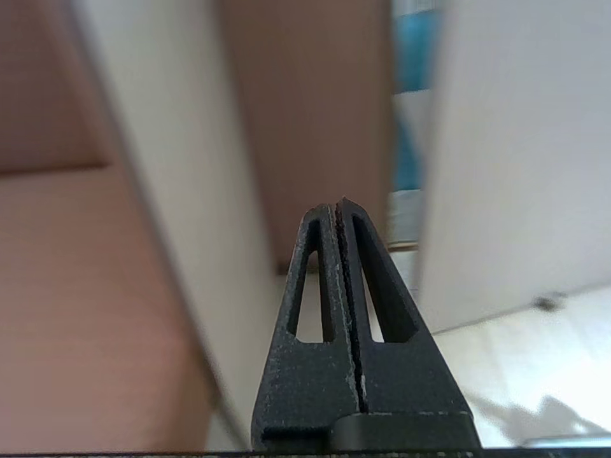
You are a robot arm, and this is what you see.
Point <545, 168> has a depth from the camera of 656 mm.
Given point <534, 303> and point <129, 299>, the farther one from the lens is point <534, 303>.
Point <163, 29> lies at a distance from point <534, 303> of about 891 mm.
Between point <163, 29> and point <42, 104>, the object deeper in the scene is point <42, 104>.
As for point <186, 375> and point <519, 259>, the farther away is point <519, 259>.
